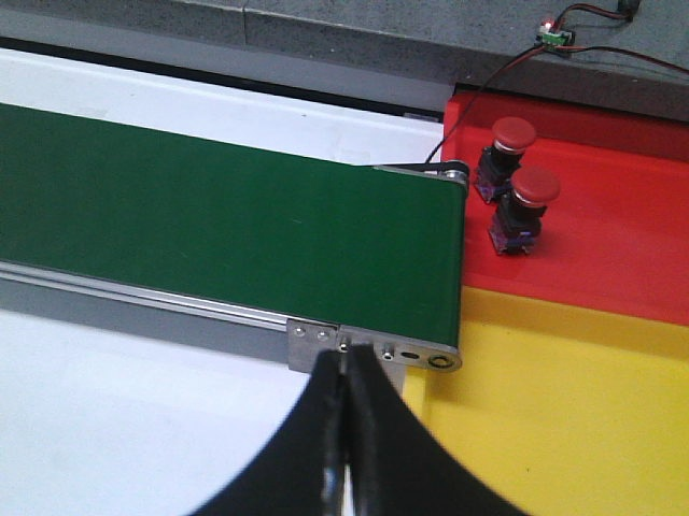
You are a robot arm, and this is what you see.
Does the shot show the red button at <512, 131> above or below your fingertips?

Above

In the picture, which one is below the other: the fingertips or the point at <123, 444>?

The point at <123, 444>

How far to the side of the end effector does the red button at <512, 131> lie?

Right 143 mm

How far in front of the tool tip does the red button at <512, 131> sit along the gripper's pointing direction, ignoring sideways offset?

367 mm

